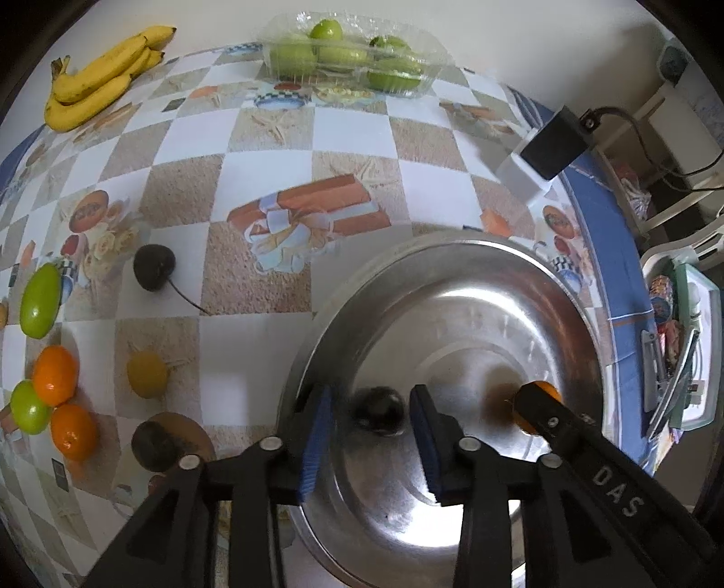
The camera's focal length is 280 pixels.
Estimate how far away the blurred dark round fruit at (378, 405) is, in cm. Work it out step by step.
Real size: about 2.5 cm
Opposite edges: (378, 386), (378, 435)
Size in pixels = 435 - 386 = 49 px
Depth = focal length * real size / size in pixels = 280 * 2.5 / 49 = 14.3 cm
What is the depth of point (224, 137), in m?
0.165
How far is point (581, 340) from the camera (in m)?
0.169
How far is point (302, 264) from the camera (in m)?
0.160
